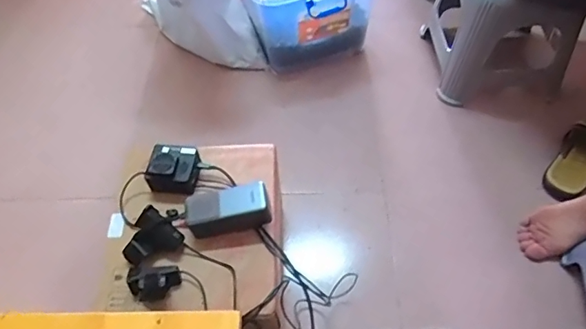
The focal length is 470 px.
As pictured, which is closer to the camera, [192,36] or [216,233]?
[216,233]

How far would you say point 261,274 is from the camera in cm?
72.3

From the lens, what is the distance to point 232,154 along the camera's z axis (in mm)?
848

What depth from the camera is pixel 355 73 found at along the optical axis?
133.1 cm

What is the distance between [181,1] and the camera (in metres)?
1.231

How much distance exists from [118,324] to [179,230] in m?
0.351

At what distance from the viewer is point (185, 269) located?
72.5cm

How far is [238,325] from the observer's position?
41.2 cm

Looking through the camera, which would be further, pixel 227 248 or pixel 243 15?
pixel 243 15

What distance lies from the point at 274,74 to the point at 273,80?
0.072 feet

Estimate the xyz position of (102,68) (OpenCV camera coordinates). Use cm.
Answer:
(-52.8, -26.6, 130.0)

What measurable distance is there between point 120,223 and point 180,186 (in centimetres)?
11.4

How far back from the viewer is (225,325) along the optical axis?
41.3 centimetres

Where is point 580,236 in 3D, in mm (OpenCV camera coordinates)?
(569, 142, 927)

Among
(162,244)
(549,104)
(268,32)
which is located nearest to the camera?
(162,244)

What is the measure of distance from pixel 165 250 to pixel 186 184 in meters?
0.120

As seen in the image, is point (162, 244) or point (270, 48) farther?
point (270, 48)

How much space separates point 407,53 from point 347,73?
18.0 centimetres

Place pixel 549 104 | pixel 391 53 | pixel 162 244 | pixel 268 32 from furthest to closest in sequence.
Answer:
1. pixel 549 104
2. pixel 391 53
3. pixel 268 32
4. pixel 162 244

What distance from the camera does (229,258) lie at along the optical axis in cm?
74.1

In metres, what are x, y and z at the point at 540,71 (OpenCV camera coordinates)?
(0.672, -0.252, 1.273)

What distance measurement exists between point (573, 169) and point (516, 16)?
1.218ft

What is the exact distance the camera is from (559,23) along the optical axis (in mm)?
1082
